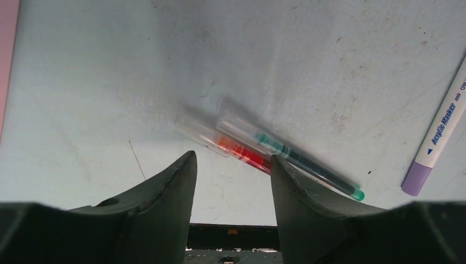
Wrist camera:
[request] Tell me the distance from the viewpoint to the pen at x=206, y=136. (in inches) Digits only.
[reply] 6.5
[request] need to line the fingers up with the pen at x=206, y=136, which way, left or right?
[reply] left
